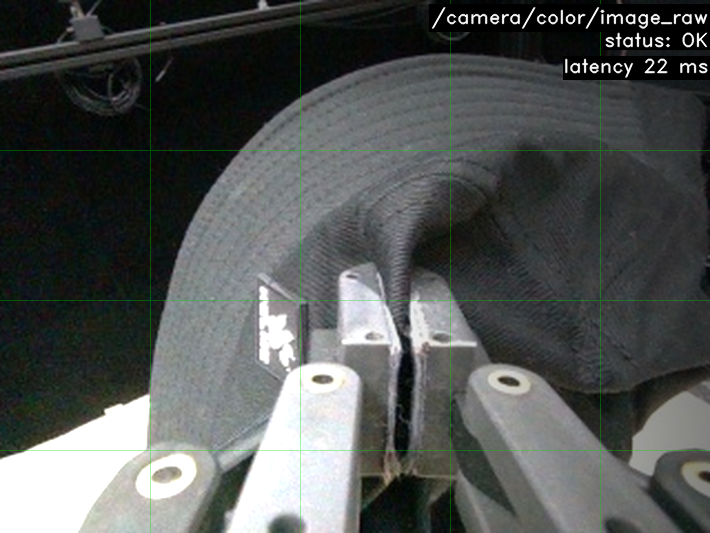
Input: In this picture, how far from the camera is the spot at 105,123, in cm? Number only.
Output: 93.4
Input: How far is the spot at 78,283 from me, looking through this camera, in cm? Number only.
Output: 103.6
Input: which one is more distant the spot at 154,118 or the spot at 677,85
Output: spot at 677,85
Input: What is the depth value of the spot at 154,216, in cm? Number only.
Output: 106.2
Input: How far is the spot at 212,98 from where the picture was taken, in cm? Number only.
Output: 101.8
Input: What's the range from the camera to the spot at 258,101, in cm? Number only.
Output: 107.6
